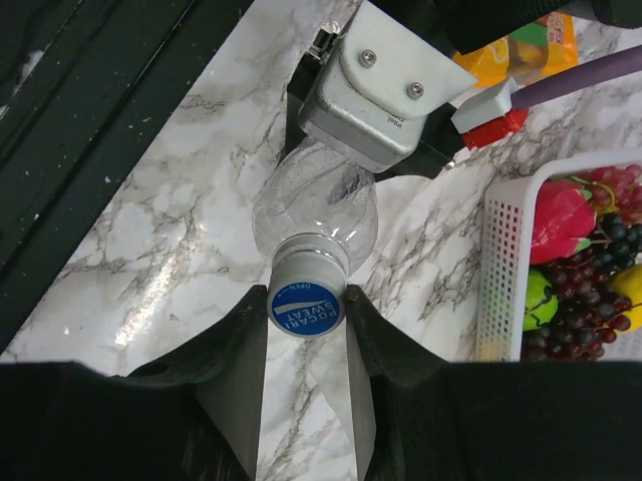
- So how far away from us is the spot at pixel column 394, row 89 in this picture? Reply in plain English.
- Approximately 134 mm.
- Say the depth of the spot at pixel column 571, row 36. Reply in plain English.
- About 395 mm from the camera.
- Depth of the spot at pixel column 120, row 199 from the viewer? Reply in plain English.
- That's 355 mm.
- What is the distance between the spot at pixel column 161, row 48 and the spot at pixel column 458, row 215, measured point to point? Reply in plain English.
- It's about 375 mm.
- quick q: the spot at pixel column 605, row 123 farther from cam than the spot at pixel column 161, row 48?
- yes
